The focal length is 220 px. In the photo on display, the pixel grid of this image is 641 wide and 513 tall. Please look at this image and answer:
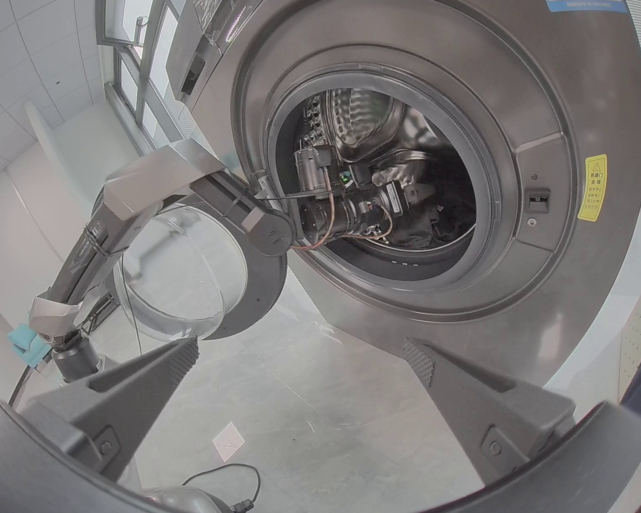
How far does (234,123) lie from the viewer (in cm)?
28.8

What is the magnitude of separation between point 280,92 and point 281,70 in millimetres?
27

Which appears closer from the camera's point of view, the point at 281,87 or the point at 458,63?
the point at 458,63

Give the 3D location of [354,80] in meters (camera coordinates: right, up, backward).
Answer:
(0.034, 0.150, -0.156)

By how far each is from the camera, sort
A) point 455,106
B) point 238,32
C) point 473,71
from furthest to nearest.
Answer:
point 238,32 → point 455,106 → point 473,71

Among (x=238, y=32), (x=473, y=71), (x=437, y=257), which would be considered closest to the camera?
(x=473, y=71)

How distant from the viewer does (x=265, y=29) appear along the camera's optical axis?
5.77 inches

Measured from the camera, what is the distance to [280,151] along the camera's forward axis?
29.9 centimetres

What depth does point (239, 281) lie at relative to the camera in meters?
0.436

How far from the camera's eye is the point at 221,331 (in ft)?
1.558

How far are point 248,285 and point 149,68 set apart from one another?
2.823 metres

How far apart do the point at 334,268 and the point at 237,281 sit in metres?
0.196

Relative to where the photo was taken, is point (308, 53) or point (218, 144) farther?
point (218, 144)

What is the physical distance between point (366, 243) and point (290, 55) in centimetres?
33.4

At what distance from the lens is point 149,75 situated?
1.513 metres

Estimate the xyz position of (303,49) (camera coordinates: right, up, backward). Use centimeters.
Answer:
(-1.1, 19.9, -15.8)

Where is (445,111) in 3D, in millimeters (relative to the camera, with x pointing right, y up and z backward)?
(99, 106, -136)

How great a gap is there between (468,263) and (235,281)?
0.395 m

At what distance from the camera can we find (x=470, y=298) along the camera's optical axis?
0.274 m

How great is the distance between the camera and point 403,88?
14.1 cm

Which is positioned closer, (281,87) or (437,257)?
(281,87)

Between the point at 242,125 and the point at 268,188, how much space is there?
0.385ft

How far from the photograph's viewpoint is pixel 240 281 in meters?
0.439
